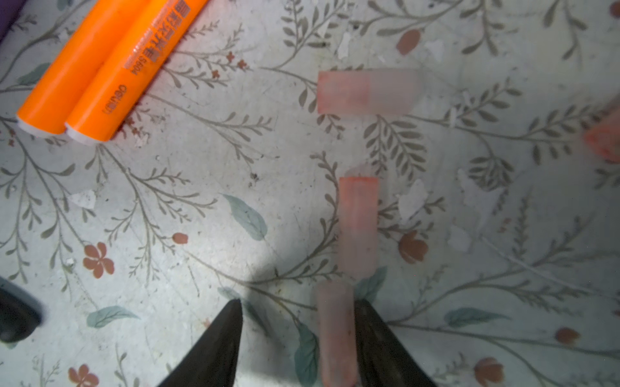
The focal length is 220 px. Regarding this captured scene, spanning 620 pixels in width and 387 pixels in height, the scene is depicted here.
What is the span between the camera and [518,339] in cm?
8.7

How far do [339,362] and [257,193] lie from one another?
0.260 feet

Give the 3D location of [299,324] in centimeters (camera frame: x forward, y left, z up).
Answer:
(9.9, -0.1, -5.8)

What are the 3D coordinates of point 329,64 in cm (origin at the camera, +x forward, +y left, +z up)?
(9.3, -1.3, 5.0)

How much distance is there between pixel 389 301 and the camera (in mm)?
94

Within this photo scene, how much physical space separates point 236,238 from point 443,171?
9.4 centimetres

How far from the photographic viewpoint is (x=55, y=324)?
117mm

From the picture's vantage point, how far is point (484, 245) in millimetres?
88

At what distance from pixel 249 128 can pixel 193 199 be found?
0.041 metres

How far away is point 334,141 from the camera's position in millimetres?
94

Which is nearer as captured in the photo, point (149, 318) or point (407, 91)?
point (407, 91)

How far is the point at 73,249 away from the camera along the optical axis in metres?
0.114

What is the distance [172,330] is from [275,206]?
0.079m

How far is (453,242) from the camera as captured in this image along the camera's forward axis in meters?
0.089

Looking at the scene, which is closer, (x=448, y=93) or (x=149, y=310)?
(x=448, y=93)

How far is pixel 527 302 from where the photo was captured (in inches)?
3.41

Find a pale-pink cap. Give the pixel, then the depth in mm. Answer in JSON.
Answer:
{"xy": [335, 331], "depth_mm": 95}

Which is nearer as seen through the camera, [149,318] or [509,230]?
[509,230]
